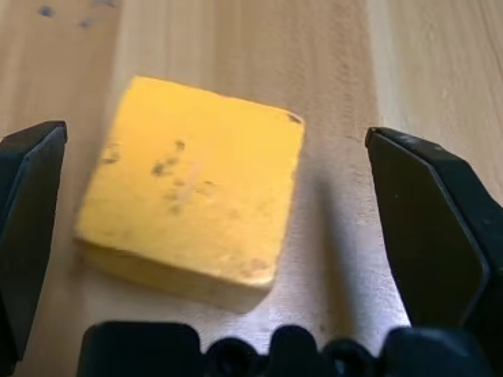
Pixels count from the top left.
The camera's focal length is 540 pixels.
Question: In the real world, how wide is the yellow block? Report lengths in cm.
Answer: 3.8

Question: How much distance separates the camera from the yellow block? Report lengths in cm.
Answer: 10.4

